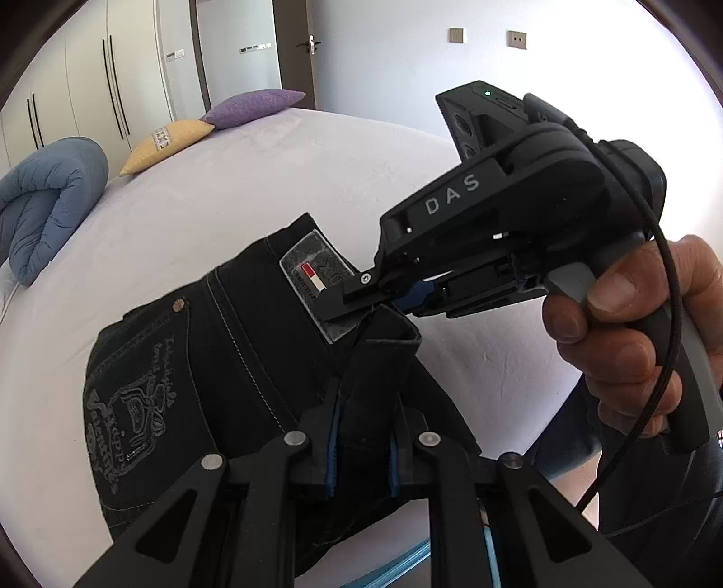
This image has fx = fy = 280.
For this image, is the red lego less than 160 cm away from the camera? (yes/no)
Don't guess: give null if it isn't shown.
null

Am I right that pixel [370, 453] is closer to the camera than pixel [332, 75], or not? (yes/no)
yes

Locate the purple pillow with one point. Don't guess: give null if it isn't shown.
[255, 106]

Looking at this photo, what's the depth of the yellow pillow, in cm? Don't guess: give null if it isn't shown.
82.3 cm

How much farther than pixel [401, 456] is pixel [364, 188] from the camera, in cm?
29.7 cm

